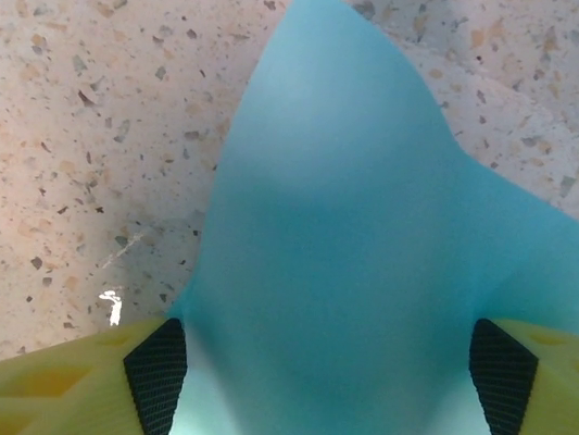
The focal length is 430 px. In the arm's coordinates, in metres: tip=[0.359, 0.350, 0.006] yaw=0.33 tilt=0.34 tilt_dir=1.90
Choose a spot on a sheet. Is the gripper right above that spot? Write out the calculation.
Sheet: pixel (353, 210)
Going straight down, the gripper lands at: (328, 338)
Gap right in the picture ≈ 0.005 m
Gap up in the picture ≈ 0.029 m
Picture right, in the arm's axes = (cos(yaw), sin(yaw)) = (cos(0.33), sin(0.33)) = (0.946, 0.324)
Picture up, in the arm's axes = (-sin(yaw), cos(yaw)) = (-0.324, 0.946)
Move = gap right × picture right + gap up × picture up = 0.005 × (0.946, 0.324) + 0.029 × (-0.324, 0.946) = (-0.005, 0.029) m
New position = tip + move = (0.359, 0.350) + (-0.005, 0.029) = (0.354, 0.379) m
Length of the move = √((-0.005)² + 0.029²) = 0.029 m
Lined up (within 0.02 m)? 0.029 ≥ 0.02, so no
